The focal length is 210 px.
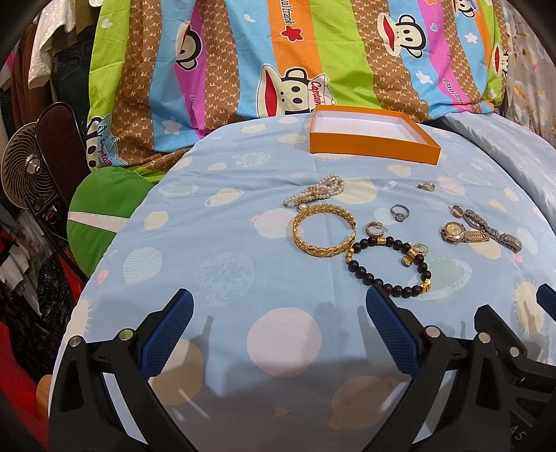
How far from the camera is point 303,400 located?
92 millimetres

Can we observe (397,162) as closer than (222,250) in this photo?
No

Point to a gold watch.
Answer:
[464,234]

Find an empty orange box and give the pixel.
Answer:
(374, 134)

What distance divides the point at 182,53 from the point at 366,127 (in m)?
0.606

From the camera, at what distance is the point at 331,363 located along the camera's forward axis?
106 mm

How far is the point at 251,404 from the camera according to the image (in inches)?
3.63

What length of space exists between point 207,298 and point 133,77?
0.592 metres

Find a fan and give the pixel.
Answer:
[27, 167]

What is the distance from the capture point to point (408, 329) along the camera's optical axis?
66 millimetres

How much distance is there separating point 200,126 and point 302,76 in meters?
0.327

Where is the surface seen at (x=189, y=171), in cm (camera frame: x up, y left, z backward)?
(8.5, 13.8, -30.8)

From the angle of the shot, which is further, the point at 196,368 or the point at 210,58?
the point at 210,58

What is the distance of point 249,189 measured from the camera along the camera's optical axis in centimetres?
24.9

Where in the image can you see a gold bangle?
[323,231]

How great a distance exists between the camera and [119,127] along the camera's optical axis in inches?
16.37

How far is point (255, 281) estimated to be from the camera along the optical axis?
158 millimetres

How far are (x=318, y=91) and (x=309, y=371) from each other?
61.7 cm

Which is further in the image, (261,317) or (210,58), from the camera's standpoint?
(210,58)

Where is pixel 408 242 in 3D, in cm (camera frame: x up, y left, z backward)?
(-1.5, -11.3, -16.1)

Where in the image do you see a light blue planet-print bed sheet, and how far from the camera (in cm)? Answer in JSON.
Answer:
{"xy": [215, 264], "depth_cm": 17.3}

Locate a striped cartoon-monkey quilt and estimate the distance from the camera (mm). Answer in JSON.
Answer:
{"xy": [278, 52], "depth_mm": 452}

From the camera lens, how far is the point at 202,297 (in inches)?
5.92
